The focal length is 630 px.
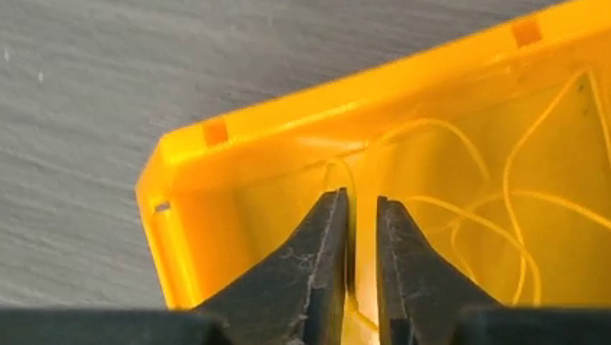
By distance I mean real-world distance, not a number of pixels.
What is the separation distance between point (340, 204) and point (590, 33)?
78 mm

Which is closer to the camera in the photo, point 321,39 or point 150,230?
point 150,230

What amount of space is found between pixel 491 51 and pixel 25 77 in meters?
0.218

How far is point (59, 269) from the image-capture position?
281 mm

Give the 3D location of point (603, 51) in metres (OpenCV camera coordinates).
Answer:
(0.086, -0.035, 0.171)

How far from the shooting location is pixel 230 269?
23.5 centimetres

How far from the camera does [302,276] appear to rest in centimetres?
9.6

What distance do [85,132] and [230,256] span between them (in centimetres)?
9.3

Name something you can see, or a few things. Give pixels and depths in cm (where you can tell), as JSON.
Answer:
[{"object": "yellow bin", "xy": [234, 217], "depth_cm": 25.0}, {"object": "yellow wire", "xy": [507, 197]}]

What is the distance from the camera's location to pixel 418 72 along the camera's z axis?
16.3 cm

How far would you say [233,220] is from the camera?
24.8 cm

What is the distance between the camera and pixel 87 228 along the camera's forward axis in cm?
27.8

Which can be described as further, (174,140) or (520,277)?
(520,277)

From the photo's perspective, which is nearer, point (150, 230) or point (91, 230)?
point (150, 230)

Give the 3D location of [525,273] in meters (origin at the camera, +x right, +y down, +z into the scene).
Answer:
(0.080, 0.037, 0.223)

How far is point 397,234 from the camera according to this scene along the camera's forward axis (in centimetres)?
11.4

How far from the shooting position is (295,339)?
0.237 ft
